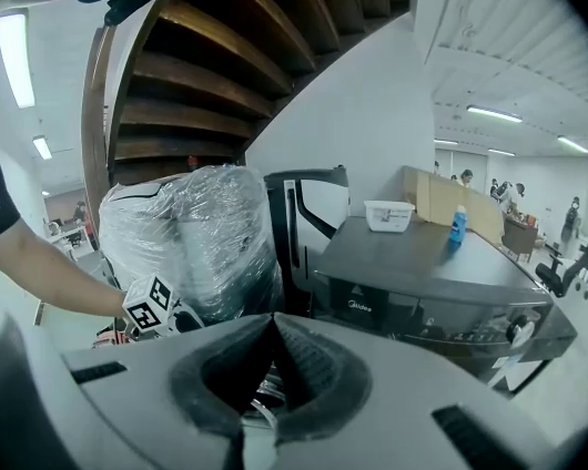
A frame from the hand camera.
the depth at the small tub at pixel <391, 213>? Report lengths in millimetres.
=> 518 mm or so.
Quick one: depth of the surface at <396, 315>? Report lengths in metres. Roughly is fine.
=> The surface at <396, 315> sits about 0.27 m away.
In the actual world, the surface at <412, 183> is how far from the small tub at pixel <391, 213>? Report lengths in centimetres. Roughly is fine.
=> Roughly 86 cm.
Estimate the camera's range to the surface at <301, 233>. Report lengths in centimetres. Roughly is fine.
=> 105 cm or so.
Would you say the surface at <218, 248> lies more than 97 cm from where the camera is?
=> No
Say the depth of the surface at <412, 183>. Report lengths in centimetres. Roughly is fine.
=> Roughly 110 cm from the viewpoint.
